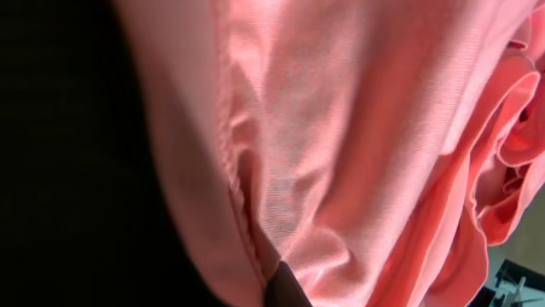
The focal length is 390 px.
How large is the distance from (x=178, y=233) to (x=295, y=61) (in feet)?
0.155

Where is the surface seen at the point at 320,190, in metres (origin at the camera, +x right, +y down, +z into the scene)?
(0.013, 0.010, 0.111)

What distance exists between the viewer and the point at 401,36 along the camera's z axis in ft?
0.337

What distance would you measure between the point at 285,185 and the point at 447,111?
0.169 feet

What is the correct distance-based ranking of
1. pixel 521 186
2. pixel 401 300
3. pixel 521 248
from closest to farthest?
pixel 401 300 < pixel 521 186 < pixel 521 248

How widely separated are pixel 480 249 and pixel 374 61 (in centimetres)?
16.6

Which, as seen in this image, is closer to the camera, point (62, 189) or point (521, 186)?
point (62, 189)

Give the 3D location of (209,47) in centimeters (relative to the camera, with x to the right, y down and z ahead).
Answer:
(-1.2, -2.0, 7.5)

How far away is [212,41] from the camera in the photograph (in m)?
0.075

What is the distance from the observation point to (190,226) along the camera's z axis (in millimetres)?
84

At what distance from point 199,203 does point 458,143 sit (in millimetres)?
108

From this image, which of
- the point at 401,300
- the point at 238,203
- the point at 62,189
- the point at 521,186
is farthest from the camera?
the point at 521,186

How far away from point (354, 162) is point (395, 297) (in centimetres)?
6.5

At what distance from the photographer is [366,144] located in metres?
0.112

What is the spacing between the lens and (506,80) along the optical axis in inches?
5.91

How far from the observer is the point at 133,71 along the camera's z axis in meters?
0.070

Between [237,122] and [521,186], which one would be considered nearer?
[237,122]

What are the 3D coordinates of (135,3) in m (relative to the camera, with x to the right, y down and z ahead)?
(-0.023, -0.025, 0.064)

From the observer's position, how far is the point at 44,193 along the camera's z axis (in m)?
0.066

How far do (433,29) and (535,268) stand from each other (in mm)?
1029

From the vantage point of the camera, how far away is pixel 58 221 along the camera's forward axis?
68mm

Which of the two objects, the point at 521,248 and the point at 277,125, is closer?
the point at 277,125

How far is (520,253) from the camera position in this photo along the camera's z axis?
3.065ft
